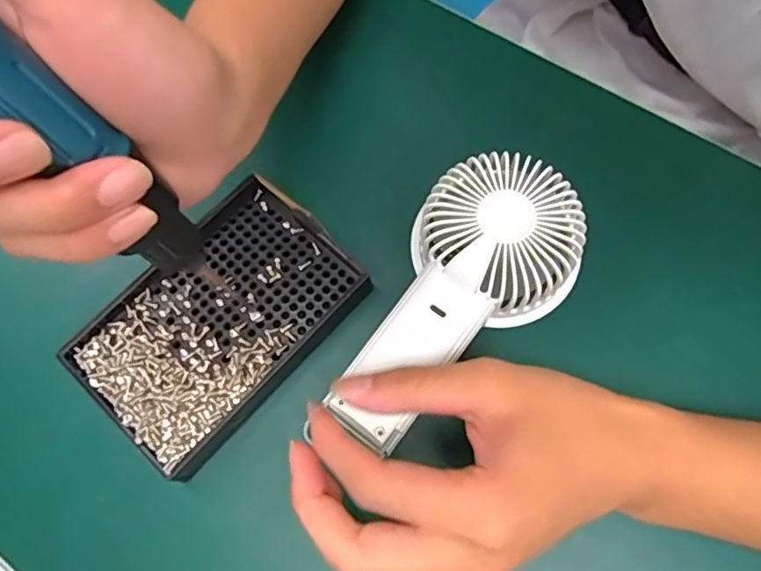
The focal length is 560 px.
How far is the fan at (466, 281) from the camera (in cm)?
27.7
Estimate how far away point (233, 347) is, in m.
0.280
